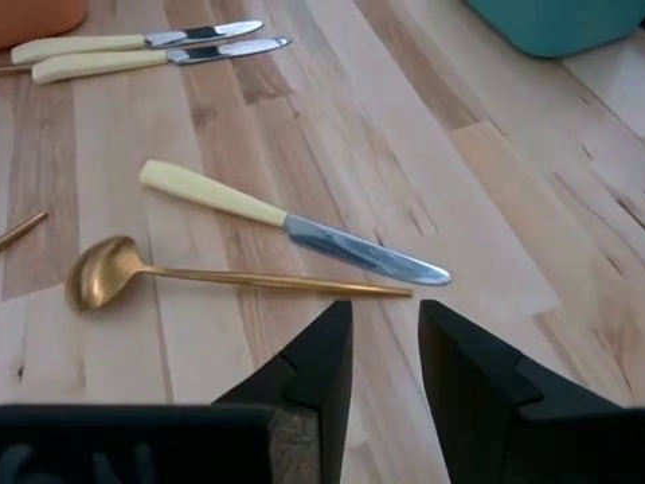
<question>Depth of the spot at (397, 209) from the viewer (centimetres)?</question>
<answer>Close to 29cm.</answer>
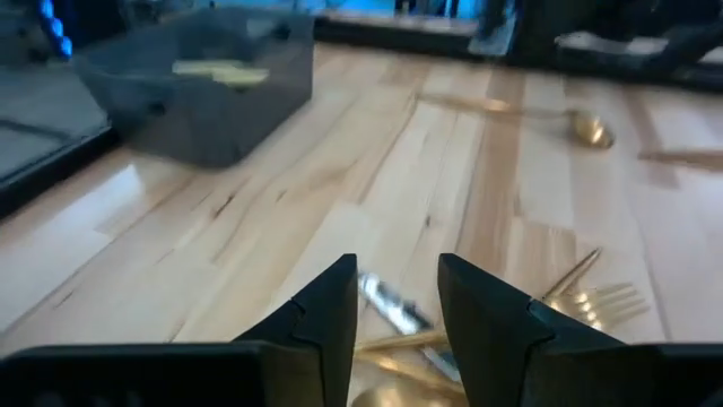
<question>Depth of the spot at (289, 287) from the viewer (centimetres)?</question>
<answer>Close to 23cm.</answer>
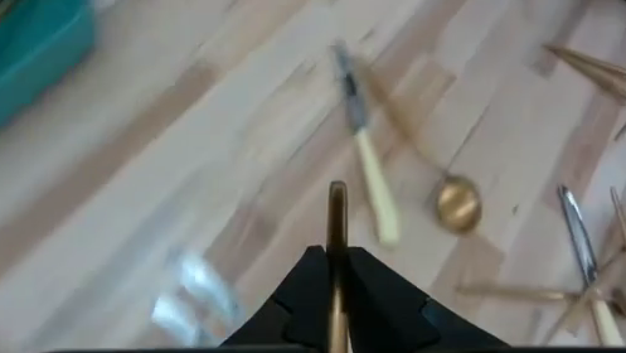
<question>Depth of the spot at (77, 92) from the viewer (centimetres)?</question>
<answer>Close to 35cm.</answer>
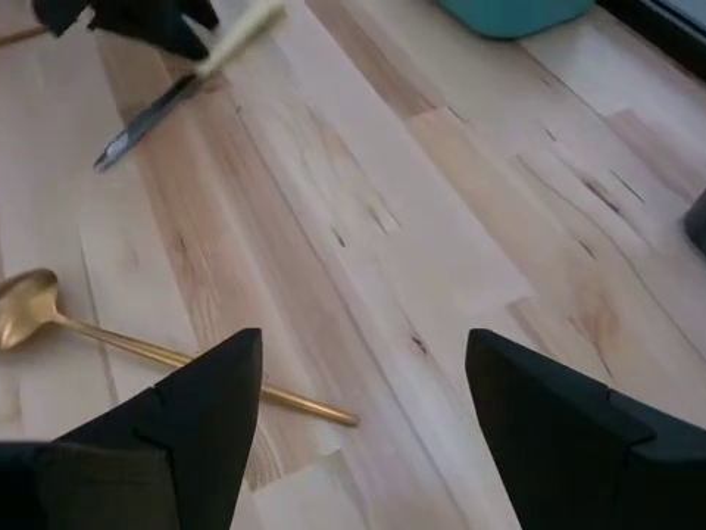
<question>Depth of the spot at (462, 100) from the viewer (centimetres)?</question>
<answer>Close to 35cm.</answer>
